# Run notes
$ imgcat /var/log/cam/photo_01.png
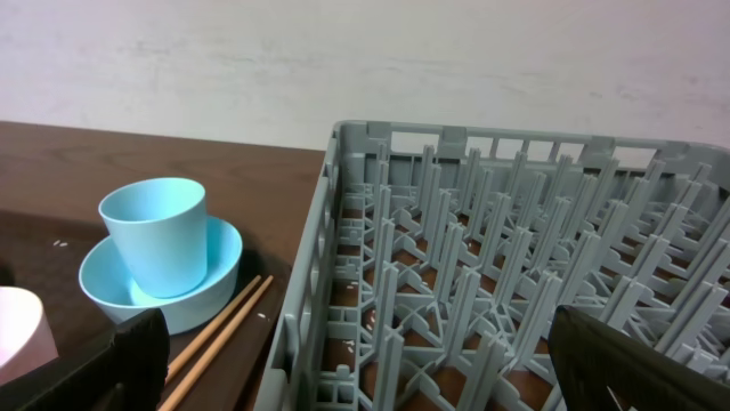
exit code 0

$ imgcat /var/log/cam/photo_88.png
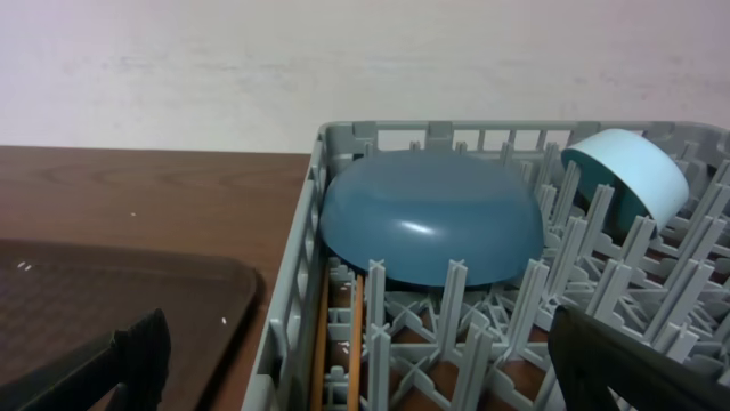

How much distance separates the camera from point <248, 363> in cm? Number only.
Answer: 27.8
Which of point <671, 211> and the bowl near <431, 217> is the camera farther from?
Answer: point <671, 211>
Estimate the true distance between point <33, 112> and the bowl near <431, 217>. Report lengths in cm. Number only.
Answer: 73.2
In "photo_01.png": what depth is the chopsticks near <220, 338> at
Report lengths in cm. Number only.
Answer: 28.3
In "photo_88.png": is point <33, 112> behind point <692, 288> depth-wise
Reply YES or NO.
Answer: YES
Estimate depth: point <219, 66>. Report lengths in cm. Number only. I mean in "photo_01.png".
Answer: 57.3
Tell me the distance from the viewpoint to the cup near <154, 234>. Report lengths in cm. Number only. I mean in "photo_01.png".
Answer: 27.1
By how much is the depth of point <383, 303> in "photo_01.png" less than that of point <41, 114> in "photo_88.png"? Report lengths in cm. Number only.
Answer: 38.3
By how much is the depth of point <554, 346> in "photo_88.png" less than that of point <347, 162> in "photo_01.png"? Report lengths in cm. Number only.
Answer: 38.2
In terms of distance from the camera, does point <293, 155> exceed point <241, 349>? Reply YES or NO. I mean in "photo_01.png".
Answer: YES
